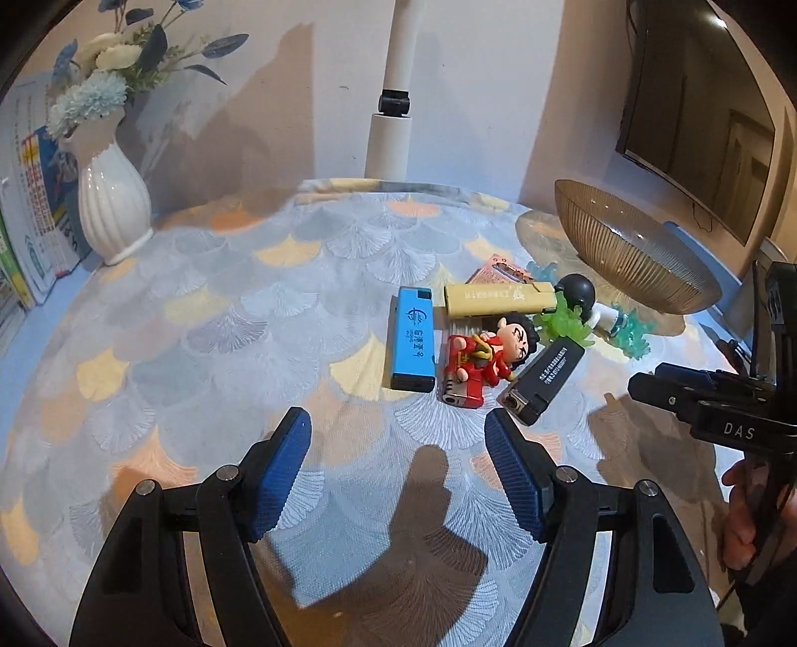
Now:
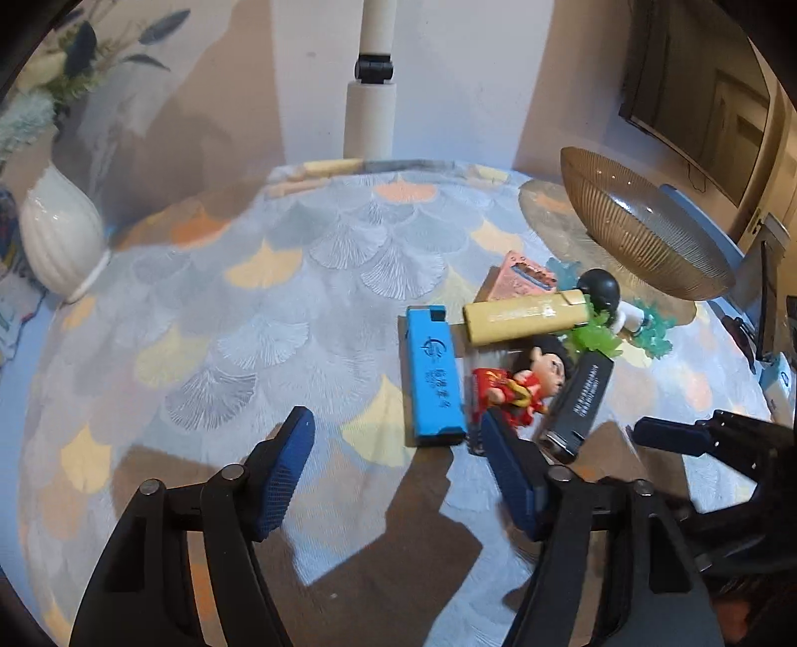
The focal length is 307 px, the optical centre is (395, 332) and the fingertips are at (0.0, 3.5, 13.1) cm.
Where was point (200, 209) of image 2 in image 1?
[239, 204]
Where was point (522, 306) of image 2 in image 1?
[494, 289]
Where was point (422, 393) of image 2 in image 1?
[401, 344]
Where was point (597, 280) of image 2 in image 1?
[573, 282]
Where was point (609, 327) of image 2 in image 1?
[584, 322]
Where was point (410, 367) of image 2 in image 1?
[395, 328]
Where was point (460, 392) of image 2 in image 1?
[435, 352]
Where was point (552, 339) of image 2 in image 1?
[519, 316]
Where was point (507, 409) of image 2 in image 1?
[471, 360]
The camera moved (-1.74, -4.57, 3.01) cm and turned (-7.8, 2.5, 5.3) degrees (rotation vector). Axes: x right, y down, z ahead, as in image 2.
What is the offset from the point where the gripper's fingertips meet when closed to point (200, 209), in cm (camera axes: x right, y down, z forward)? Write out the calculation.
In image 1: (239, 204)
Lens distortion: too large to triangulate
Estimated depth ~ 23.0 cm
Right of the camera ~ -18.3 cm
Down from the camera ~ -11.7 cm
Offset = (right, down, depth) - fingertips = (-18.3, -11.7, 23.0) - (0.0, 3.5, 13.1) = (-18.3, -15.2, 9.9) cm
Would the fingertips close on that exact spot? no
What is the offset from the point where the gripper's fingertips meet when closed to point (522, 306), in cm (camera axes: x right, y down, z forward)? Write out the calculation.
In image 1: (494, 289)
Lens distortion: small
With the camera's turn undone = (494, 289) rotated by (7.8, -2.5, -5.3) degrees = (476, 238)
Disparity in y = 238 - 306 = -68 px
Pixels from centre = 238 - 332 = -94 px
Depth = (focal length * move down - pixels from centre * move ahead) / disparity = (307 * (-4.57) - (-94) * 3.01) / (-68) = (-1402.99 - (-282.94)) / (-68) = -1120.05 / (-68) = 16.5 cm
Right of the camera ~ 7.3 cm
Down from the camera ~ -1.5 cm
Offset = (right, down, depth) - fingertips = (7.3, -1.5, 16.5) - (0.0, 3.5, 13.1) = (7.3, -5.0, 3.4) cm
Would the fingertips close on that exact spot? no
